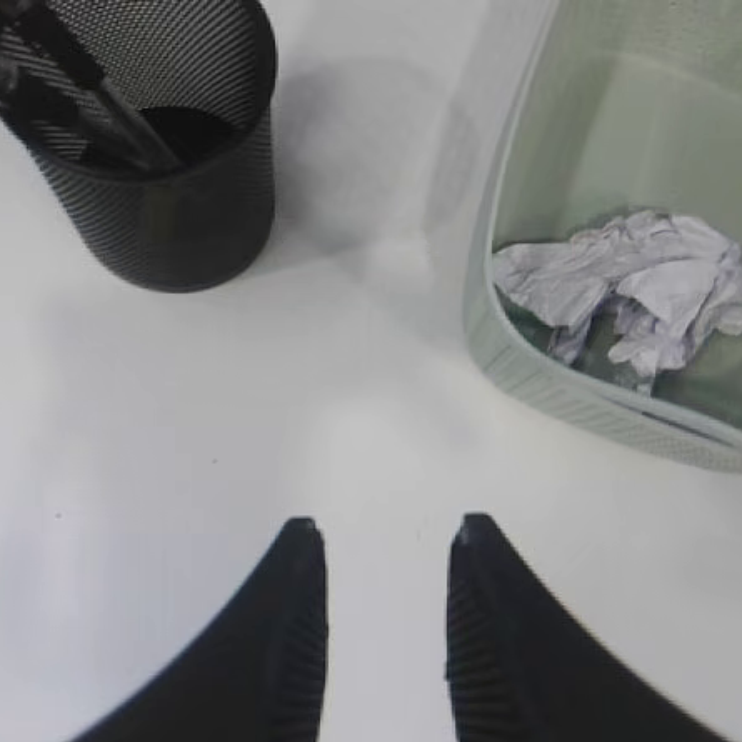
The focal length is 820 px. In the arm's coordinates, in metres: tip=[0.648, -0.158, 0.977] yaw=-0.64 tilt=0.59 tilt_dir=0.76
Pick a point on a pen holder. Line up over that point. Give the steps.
Pen holder: pixel (194, 62)
Going straight down, the gripper lands at: (319, 511)
Offset right in the image ~ -0.047 m
Offset up in the image ~ 0.160 m
Image right, in the arm's axes = (cos(yaw), sin(yaw)) = (cos(-0.64), sin(-0.64)) = (0.802, -0.597)
Image up, in the arm's axes = (-sin(yaw), cos(yaw)) = (0.597, 0.802)
Move = offset right * image right + offset up * image up = -0.047 * (0.802, -0.597) + 0.160 * (0.597, 0.802) = (0.058, 0.156) m
New position = tip + move = (0.648, -0.158) + (0.058, 0.156) = (0.706, -0.002) m
Distance to move = sqrt(0.058**2 + 0.156**2) = 0.166 m
Lined up already (within 0.02 m)? 0.166 >= 0.02, so no
